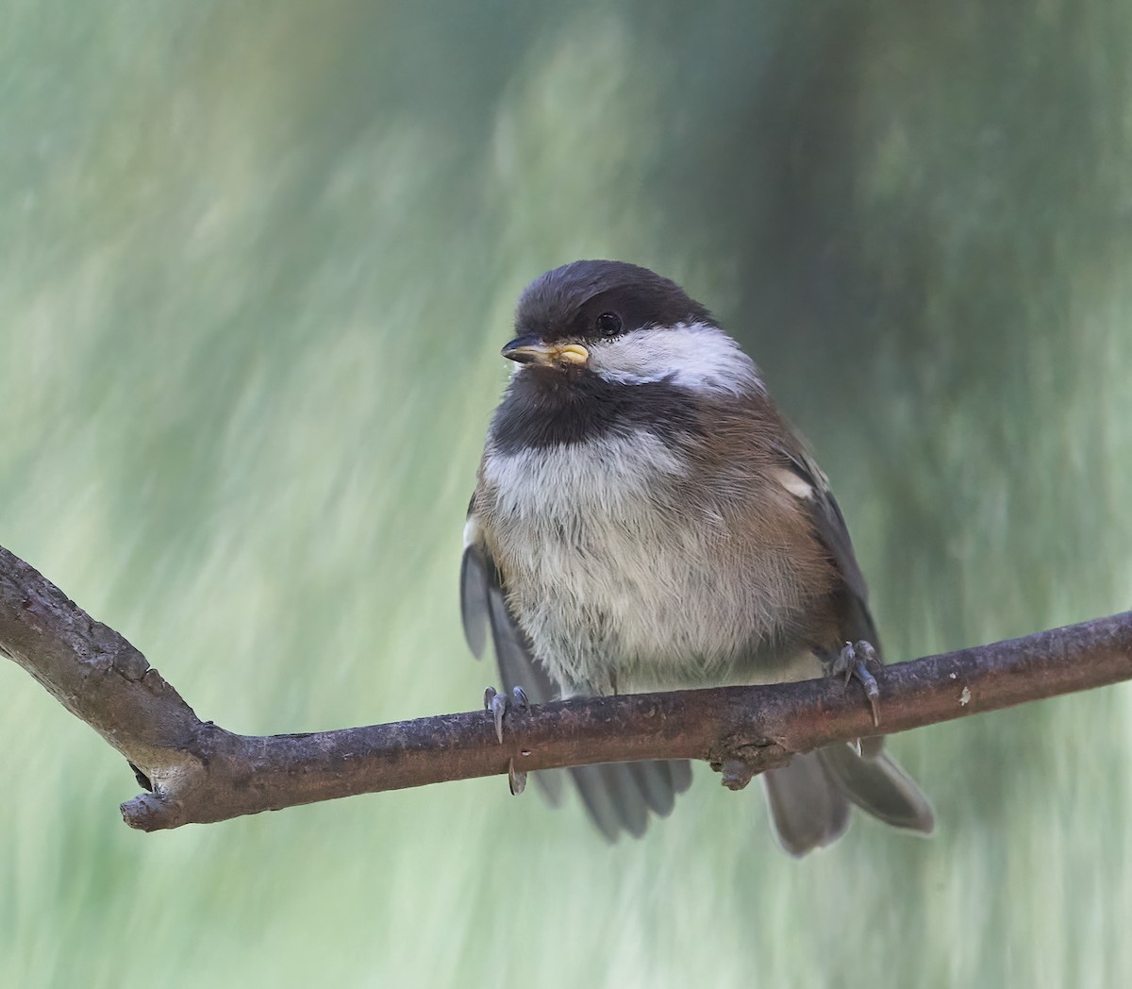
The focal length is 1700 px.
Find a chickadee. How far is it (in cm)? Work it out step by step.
Location: (664, 542)
Edges: (538, 278), (809, 849)
Size in the image = √((809 - 538)² + (849 - 278)²) = 632 px
Actual size ≈ 9.0 cm
Distance from the camera = focal length · actual size / size in the image = 1700 · 9.0 / 632 = 24.2 cm
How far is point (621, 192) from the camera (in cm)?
22.2
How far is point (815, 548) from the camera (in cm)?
24.2
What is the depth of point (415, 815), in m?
0.222
